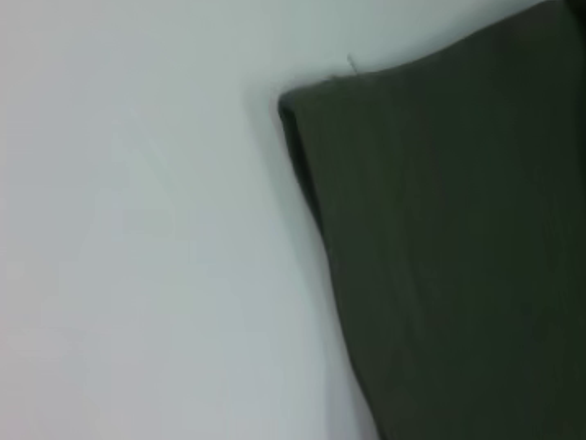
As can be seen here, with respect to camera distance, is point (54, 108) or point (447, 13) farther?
point (447, 13)

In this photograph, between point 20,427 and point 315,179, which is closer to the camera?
point 20,427

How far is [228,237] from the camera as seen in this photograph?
0.20m

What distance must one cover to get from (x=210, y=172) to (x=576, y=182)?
91mm

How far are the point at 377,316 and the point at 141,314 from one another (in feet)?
0.16

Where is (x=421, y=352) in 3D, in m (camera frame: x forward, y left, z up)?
(0.209, -0.027, -0.028)

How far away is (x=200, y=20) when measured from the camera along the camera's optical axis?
213 mm

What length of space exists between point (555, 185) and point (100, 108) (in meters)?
0.11

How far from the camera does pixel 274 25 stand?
21.9cm

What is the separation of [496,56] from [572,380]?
78mm

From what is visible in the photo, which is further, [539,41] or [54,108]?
[539,41]

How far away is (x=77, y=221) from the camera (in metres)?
0.19

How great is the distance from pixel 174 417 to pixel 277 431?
0.066 ft

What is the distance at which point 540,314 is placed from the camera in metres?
0.22

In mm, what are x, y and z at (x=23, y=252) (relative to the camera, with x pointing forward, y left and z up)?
(186, 50, -6)

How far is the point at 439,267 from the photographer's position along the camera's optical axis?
0.22m

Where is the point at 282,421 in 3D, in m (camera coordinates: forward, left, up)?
(0.193, 0.002, -0.039)

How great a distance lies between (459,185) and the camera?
0.23 m

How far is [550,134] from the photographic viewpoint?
0.781ft

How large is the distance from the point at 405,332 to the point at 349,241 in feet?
0.07

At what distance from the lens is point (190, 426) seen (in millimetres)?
187
